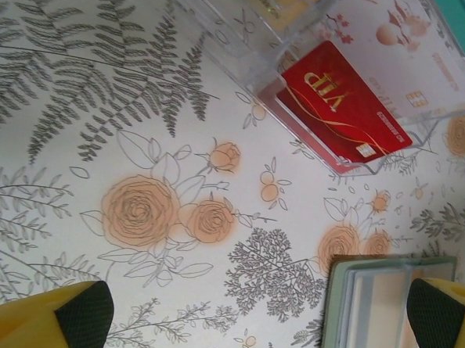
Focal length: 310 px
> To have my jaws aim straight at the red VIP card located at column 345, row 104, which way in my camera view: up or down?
Up.
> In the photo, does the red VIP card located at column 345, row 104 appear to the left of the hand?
No.
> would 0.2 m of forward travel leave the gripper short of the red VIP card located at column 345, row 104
No.
